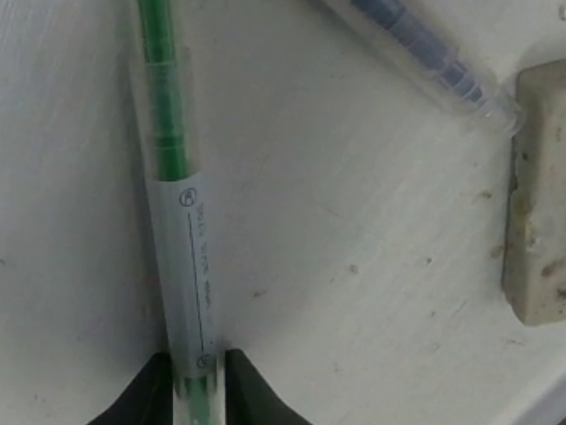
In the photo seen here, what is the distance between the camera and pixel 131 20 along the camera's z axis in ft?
0.34

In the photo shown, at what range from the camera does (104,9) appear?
0.10 metres

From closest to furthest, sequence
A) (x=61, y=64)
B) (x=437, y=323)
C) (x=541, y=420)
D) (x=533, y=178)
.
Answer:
(x=61, y=64) → (x=533, y=178) → (x=437, y=323) → (x=541, y=420)

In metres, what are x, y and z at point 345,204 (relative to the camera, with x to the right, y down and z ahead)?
(0.012, -0.001, 0.132)

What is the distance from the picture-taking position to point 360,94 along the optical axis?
0.395ft

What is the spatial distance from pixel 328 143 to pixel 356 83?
1.2 cm

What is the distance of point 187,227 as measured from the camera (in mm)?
122

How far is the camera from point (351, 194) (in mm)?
131

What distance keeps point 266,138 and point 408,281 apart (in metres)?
0.05

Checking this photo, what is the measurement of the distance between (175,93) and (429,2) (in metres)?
0.04

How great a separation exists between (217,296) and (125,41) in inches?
2.22

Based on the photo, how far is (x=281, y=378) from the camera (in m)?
0.15

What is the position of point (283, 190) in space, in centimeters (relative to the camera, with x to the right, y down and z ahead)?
(0.0, -0.4, 12.8)

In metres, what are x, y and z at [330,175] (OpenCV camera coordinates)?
(0.009, -0.007, 0.128)

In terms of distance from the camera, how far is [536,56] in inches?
4.88

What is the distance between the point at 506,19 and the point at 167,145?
6.1 centimetres

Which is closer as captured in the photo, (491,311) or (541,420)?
(491,311)

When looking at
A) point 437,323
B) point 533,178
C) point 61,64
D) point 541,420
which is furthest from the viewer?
point 541,420

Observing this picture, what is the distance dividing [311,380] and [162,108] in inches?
3.10

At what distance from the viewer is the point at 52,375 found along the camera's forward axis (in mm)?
141

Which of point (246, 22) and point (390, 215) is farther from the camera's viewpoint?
point (390, 215)

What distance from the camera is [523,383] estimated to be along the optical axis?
0.568 ft

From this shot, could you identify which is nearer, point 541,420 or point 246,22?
point 246,22
